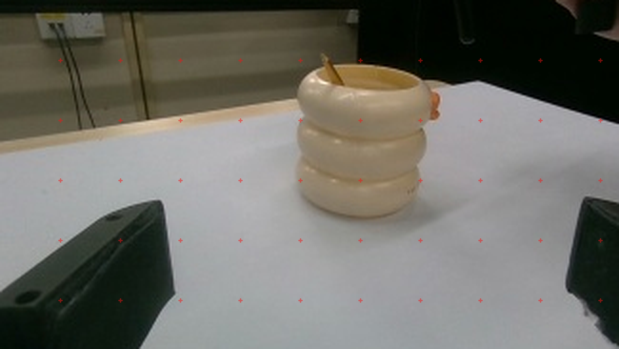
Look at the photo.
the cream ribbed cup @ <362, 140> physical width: 9.6 centimeters.
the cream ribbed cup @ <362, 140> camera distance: 28.8 centimeters.
